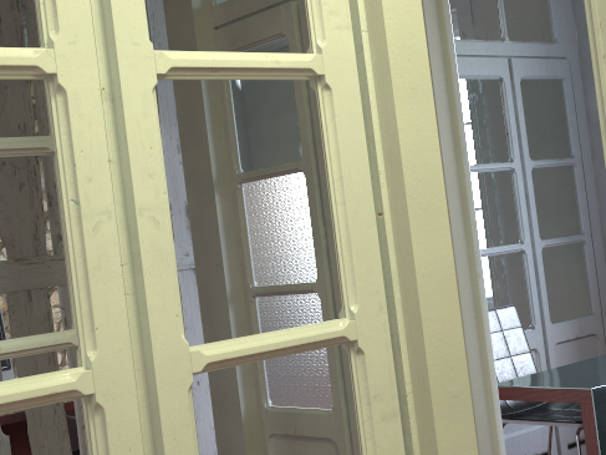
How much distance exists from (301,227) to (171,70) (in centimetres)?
234

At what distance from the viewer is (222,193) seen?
4151 mm

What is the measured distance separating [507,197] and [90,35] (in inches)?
180

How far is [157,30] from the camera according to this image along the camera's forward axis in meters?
4.55

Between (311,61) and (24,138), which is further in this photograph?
(24,138)

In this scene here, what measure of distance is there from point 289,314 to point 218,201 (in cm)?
51

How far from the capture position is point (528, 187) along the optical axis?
235 inches

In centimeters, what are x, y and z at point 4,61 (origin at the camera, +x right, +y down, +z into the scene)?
(-39, -22, 142)

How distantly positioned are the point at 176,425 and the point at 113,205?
0.33 metres

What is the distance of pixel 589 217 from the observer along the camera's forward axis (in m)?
6.33

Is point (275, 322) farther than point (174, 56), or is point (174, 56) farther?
point (275, 322)

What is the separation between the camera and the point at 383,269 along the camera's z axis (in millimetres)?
1892

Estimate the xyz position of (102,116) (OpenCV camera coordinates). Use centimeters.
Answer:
(-28, -16, 155)

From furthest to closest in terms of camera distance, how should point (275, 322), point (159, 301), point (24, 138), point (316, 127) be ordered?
1. point (275, 322)
2. point (316, 127)
3. point (24, 138)
4. point (159, 301)

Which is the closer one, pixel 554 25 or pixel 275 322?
pixel 275 322

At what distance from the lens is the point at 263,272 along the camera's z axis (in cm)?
411

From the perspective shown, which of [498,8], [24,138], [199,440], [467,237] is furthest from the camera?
[498,8]

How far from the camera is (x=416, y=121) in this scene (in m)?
1.90

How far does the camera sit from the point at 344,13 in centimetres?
186

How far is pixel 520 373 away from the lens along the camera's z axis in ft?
17.0

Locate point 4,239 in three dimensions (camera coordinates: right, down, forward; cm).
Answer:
(-110, 5, 399)

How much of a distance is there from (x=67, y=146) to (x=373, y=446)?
2.37 feet

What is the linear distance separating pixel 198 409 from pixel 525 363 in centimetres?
162
